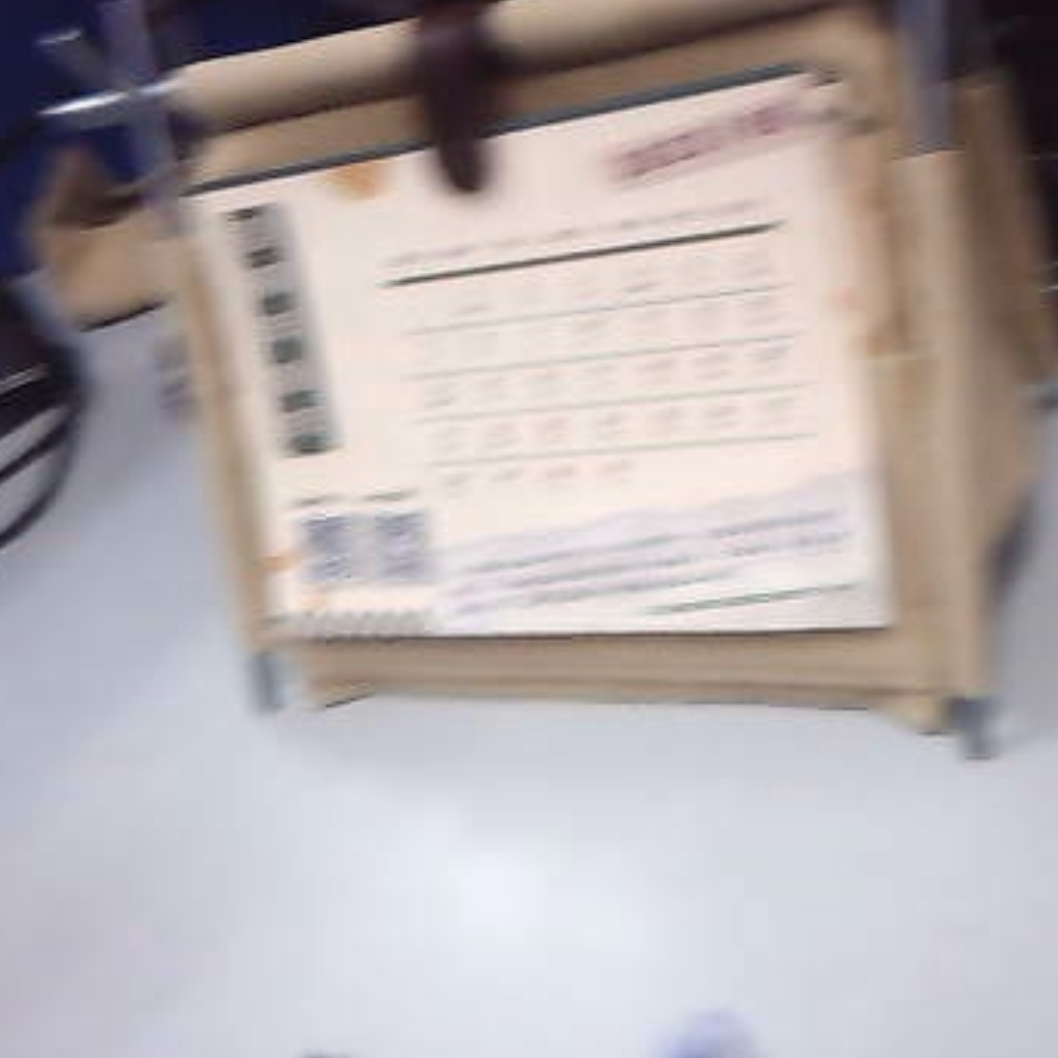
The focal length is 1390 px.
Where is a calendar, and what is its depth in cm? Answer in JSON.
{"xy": [555, 401], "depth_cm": 31.1}
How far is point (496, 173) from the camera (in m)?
0.300
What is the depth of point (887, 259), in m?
0.274
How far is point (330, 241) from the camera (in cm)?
32.4
